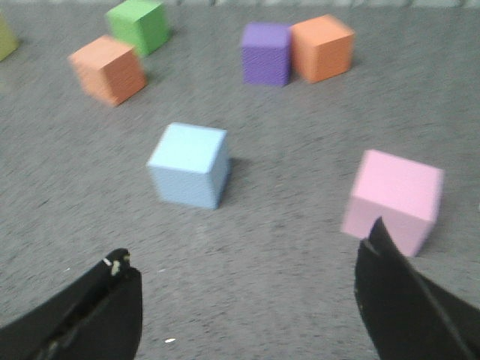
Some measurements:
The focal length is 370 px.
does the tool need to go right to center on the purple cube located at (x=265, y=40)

yes

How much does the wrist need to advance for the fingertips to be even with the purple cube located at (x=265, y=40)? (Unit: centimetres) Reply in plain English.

The fingertips would draw level with the purple cube located at (x=265, y=40) after a forward move of 41.5 cm.

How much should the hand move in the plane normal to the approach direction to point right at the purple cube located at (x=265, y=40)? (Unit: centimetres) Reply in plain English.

The sideways and vertical offset from the gripper's axis to the purple cube located at (x=265, y=40) is 3.1 cm right and 6.1 cm up.

